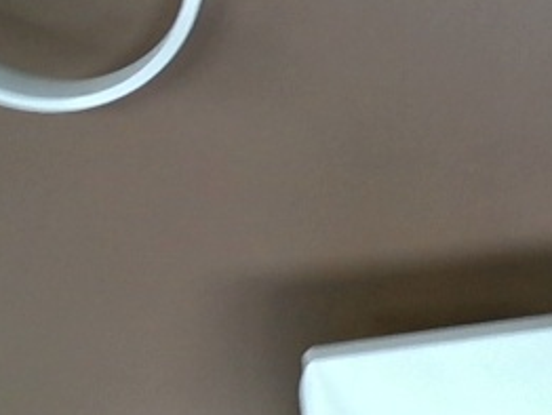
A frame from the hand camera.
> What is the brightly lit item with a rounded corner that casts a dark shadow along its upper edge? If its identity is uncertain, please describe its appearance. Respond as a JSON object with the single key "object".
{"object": "a white, flat-topped object with straight edges, only partly in view; its exact identity is unclear"}
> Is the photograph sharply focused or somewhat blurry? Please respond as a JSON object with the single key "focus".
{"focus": "somewhat blurry"}
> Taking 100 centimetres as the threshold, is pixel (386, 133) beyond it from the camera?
No.
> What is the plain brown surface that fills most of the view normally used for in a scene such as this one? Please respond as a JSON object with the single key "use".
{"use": "supporting objects placed on it"}
